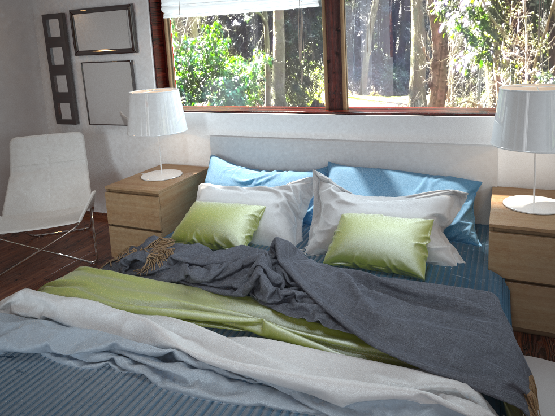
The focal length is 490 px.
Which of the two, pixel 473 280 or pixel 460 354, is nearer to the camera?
pixel 460 354

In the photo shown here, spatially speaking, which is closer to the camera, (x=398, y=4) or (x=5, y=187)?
(x=398, y=4)

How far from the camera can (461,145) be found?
9.12 ft

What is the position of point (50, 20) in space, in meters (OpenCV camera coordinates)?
(-1.82, -1.49, 3.75)

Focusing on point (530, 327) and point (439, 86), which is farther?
point (439, 86)

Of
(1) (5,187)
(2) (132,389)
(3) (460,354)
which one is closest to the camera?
(3) (460,354)

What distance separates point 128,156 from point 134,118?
831mm

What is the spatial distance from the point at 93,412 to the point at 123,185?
1816mm

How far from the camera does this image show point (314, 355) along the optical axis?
1.73m

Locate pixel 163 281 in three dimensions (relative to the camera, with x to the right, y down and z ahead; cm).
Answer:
(-50, 32, 228)

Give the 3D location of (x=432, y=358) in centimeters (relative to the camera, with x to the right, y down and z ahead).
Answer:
(47, 45, 159)

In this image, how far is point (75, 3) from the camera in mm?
3646

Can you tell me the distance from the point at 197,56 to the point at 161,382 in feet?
8.03

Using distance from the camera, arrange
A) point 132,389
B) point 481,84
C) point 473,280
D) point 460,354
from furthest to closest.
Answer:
1. point 481,84
2. point 473,280
3. point 132,389
4. point 460,354

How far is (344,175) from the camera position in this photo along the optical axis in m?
2.95

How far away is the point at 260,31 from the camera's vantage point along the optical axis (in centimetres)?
324

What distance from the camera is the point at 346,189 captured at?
9.49 ft

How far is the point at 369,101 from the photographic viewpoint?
10.1 feet

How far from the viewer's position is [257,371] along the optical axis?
1616 mm

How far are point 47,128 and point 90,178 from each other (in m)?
0.59

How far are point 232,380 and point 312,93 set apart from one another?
6.67 feet

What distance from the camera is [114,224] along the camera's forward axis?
10.8ft

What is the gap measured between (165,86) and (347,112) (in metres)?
1.48
